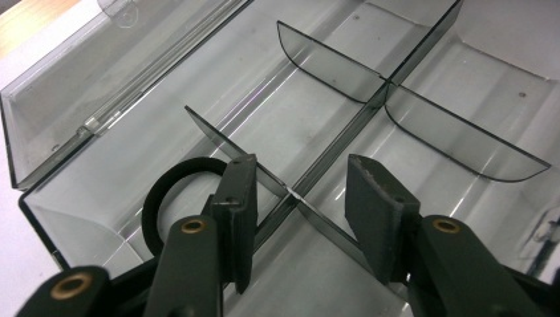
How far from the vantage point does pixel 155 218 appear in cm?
12.2

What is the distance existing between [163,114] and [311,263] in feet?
0.34

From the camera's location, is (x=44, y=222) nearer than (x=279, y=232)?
Yes

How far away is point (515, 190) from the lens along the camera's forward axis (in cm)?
11.4

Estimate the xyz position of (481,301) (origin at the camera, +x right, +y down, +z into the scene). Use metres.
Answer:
(0.030, 0.021, 0.042)

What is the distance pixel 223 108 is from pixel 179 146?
0.03 metres

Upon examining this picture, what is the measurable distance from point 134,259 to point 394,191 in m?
0.11

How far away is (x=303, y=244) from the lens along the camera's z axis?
11.4 cm

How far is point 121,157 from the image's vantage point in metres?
0.14

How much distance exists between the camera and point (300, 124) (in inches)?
5.43

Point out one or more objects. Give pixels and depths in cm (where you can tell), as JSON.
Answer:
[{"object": "thin divider", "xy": [218, 137], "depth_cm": 11.9}, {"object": "black ring", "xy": [163, 192]}]

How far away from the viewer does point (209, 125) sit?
11.8 cm

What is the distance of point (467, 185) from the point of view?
11.6 centimetres

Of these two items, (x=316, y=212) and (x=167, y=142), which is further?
(x=167, y=142)

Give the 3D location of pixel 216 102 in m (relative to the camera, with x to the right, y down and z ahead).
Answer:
(-0.033, -0.029, 0.149)

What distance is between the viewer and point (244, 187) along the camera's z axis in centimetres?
7.6

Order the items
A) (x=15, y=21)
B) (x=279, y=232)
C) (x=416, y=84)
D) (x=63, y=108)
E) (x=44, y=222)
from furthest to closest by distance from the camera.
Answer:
(x=15, y=21) > (x=63, y=108) > (x=416, y=84) > (x=279, y=232) > (x=44, y=222)
